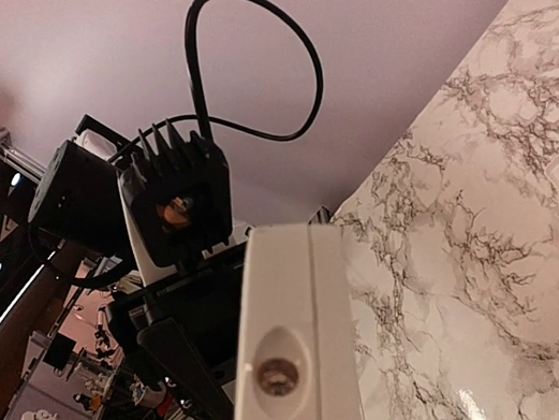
point (494,158) vs point (151,372), which is further away
Answer in JSON.
Answer: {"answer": "point (494,158)"}
Relative to the camera, is point (401,63) nearer than point (144,376)? Answer in JSON.
Answer: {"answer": false}
Next: point (252,122) or point (93,199), which is closer to the camera? Answer in JSON.
Answer: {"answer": "point (93,199)"}
If you measured straight from point (401,63) to point (144,376) with a ruler, what would you get? Give it in cm. Answer in JSON.
Answer: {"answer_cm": 64.6}
